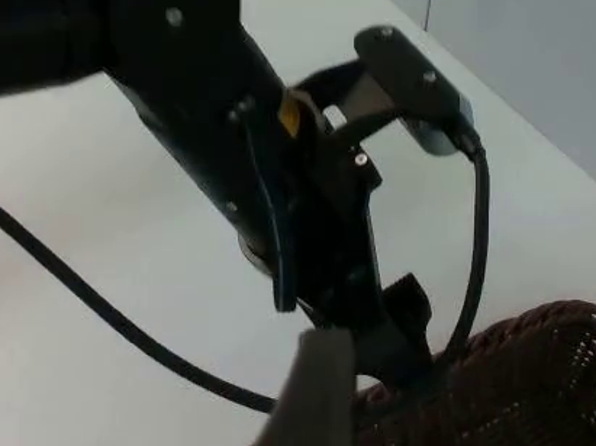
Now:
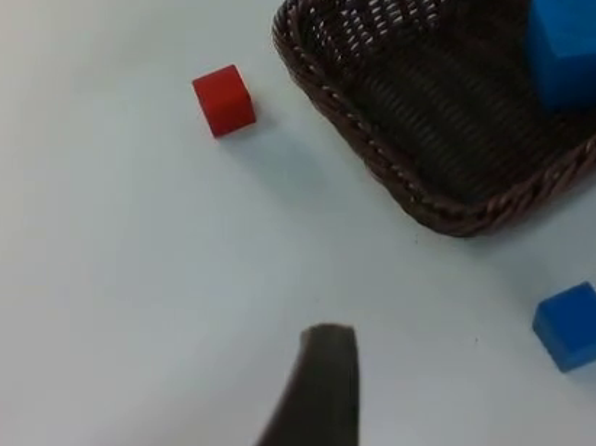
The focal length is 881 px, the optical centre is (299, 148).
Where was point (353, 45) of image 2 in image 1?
out of view
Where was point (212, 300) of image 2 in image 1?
out of view
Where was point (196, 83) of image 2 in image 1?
out of view
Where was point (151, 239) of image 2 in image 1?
out of view
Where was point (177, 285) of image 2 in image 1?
out of view
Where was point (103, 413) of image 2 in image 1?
out of view
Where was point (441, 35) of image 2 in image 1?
out of view
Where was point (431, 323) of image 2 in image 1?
out of view
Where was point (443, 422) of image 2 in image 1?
out of view
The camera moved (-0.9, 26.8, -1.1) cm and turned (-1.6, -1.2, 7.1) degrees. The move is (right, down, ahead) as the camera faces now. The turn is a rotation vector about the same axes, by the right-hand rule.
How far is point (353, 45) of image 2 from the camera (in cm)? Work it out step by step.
In image 1: out of view, so can't triangulate
Depth by eye ≈ 55.5 cm
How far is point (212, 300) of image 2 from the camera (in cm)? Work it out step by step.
In image 1: out of view, so can't triangulate
Depth by eye ≈ 49.3 cm
